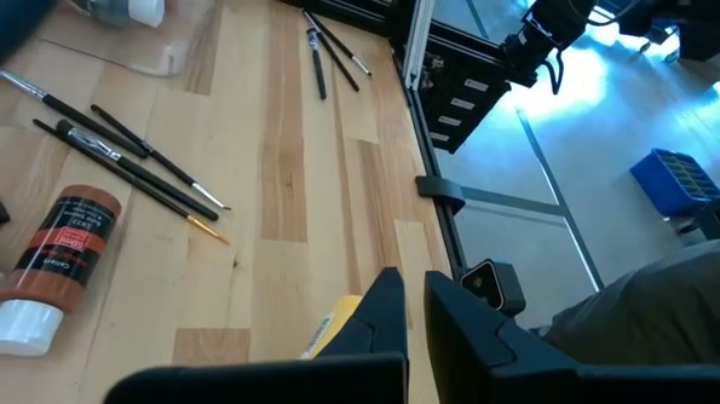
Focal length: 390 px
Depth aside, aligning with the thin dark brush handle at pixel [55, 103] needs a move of 266 millimetres to the left and 39 millimetres up.
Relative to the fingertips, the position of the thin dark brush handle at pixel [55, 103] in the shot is higher.
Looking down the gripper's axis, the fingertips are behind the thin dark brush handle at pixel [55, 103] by 211 millimetres.
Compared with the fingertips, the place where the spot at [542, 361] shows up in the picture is lower.
